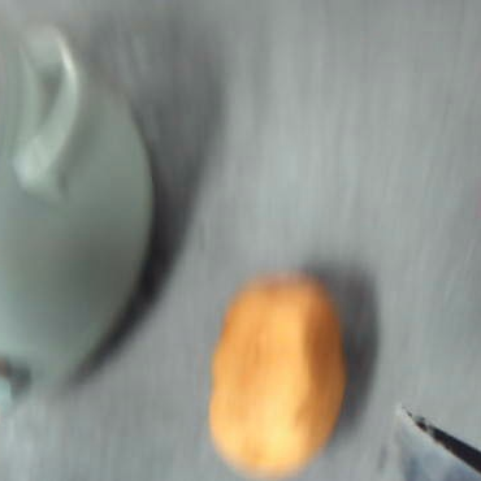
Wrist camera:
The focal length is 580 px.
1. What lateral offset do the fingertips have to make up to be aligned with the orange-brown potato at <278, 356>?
right 3.4cm
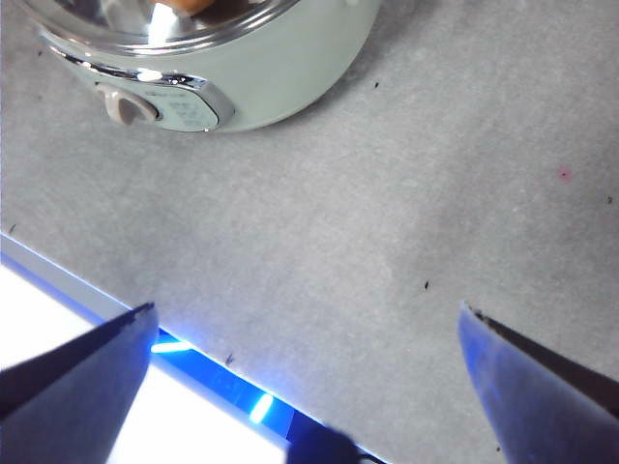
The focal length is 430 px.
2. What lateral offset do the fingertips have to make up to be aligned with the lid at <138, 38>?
left 9.5cm
